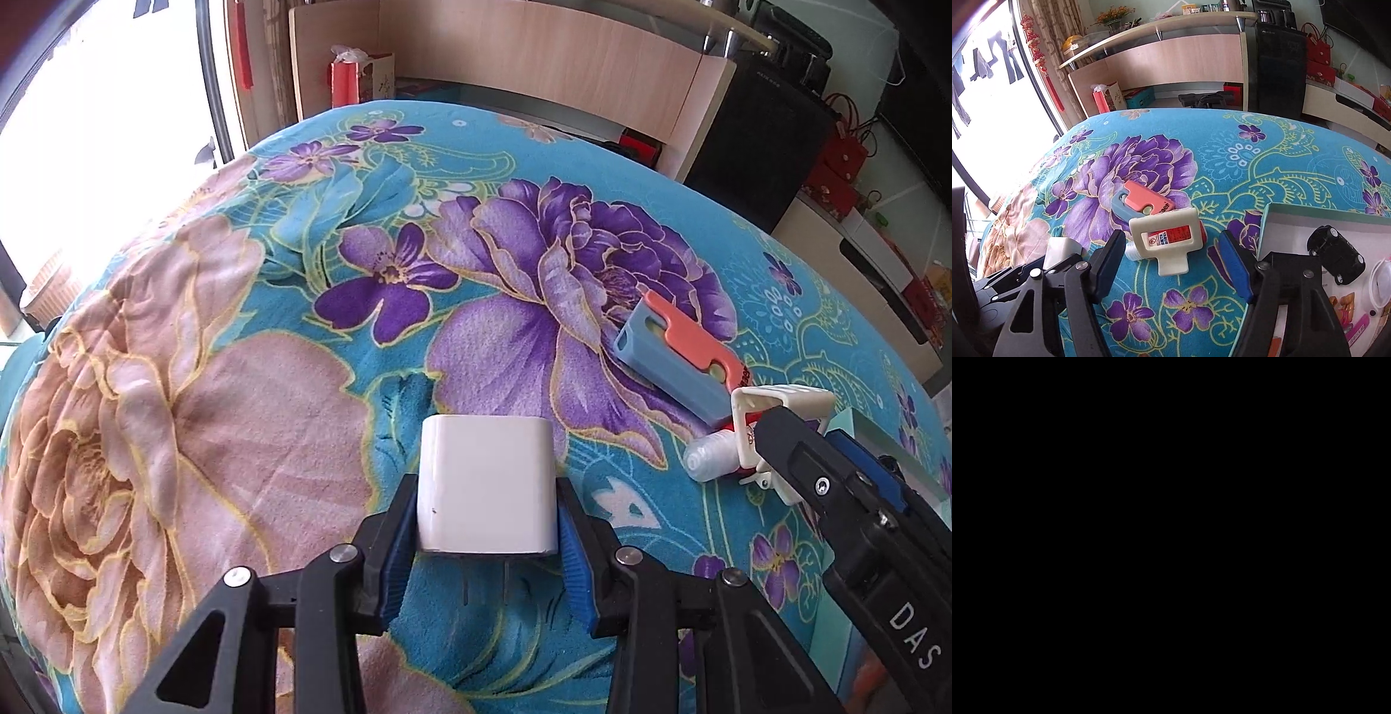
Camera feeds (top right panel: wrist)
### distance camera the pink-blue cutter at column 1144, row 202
171 millimeters

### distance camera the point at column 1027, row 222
201 millimeters

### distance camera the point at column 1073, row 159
293 millimeters

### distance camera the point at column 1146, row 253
131 millimeters

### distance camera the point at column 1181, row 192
193 millimeters

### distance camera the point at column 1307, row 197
149 millimeters

